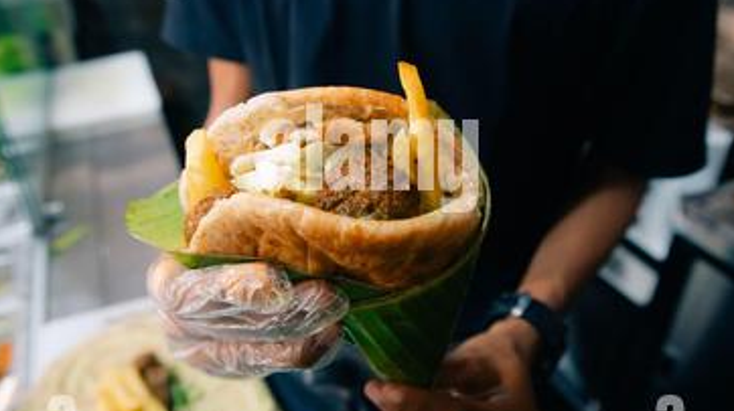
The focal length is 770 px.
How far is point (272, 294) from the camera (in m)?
0.317
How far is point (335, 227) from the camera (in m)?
0.298
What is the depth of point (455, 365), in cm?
44.9
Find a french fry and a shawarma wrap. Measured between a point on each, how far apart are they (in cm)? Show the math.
French fry: at (420, 136), depth ≈ 31.0 cm
Shawarma wrap: at (327, 213), depth ≈ 30.1 cm
Difference in the image plane ≈ 4.8 cm
Depth difference = 31.0 − 30.1 = 0.9 cm
Straight-line distance = √(difference in the image plane² + depth difference²) = √(4.8² + 0.9²) = 4.9 cm
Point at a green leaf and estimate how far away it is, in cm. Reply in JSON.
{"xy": [370, 316], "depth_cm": 34.2}
